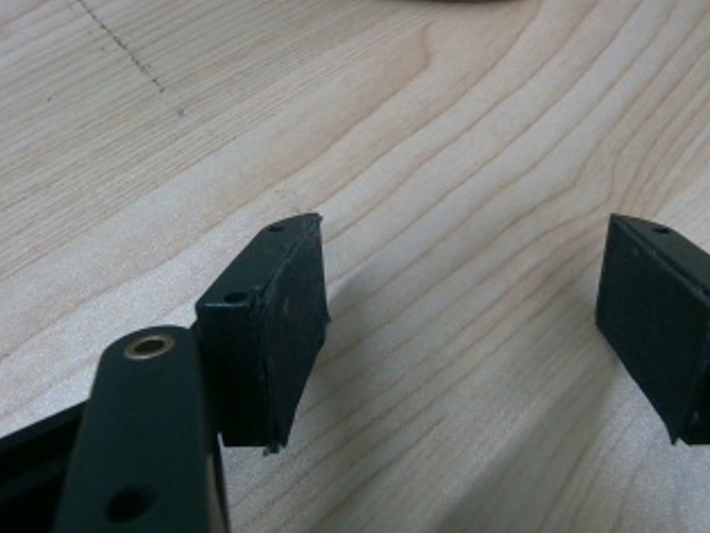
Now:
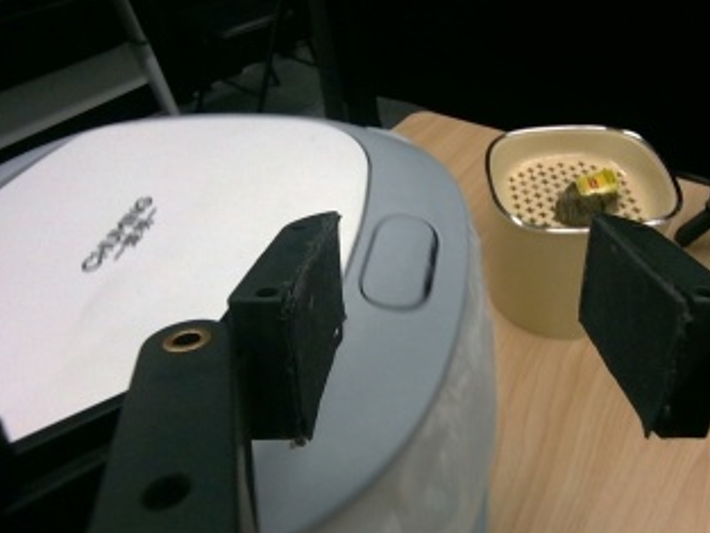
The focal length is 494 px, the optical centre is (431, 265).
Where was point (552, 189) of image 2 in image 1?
out of view
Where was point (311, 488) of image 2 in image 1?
moved
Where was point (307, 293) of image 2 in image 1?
on the gripper
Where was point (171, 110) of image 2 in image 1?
out of view
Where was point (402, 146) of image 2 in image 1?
out of view
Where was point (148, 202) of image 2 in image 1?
out of view
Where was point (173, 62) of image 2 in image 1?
out of view
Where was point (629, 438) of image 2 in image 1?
out of view
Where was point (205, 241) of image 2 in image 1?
out of view
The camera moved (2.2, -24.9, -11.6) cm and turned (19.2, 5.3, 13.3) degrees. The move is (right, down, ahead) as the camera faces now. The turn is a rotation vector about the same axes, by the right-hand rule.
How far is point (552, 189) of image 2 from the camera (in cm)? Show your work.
In image 1: out of view, so can't triangulate
Estimated depth ≈ 41.8 cm
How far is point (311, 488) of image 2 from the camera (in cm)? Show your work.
In image 1: it moved, so can't triangulate
Estimated depth ≈ 10.9 cm
